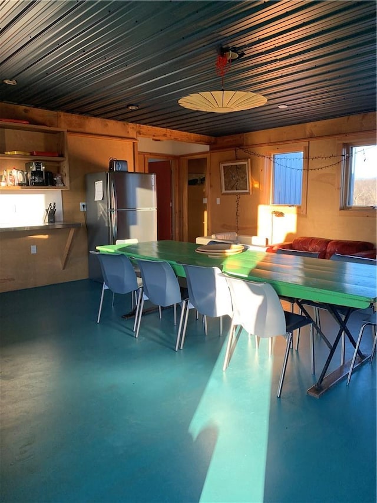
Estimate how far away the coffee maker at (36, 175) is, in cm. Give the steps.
Opposite edges: (35, 161), (35, 186)
Actual size ~ 34.1 cm
Size in the image = 186 - 161 = 25 px
Focal length ~ 370 px
Distance = focal length * actual size / size in the image = 370 * 34.1 / 25 = 504.7 cm
